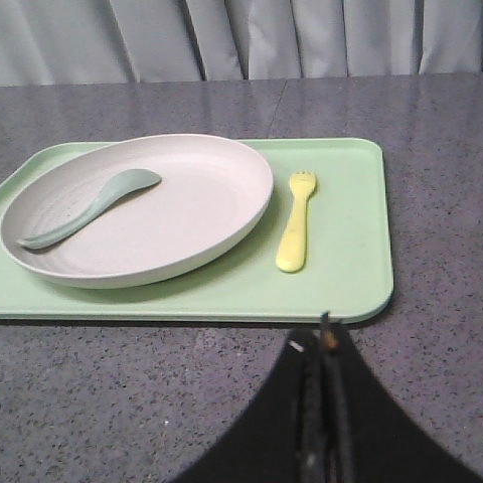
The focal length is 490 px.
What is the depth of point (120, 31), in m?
0.733
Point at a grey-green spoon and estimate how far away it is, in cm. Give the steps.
Position in the image: (92, 206)
Edges: (23, 247), (150, 171)
Size in the image = sqrt((150 - 23)^2 + (247 - 171)^2) = 148 px
Actual size ≈ 13.5 cm
Depth = focal length * actual size / size in the image = 490 * 13.5 / 148 = 44.7 cm
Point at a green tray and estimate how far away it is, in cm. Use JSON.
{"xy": [342, 273], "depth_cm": 37.2}
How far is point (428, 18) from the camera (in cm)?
68.9
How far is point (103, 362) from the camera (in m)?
0.320
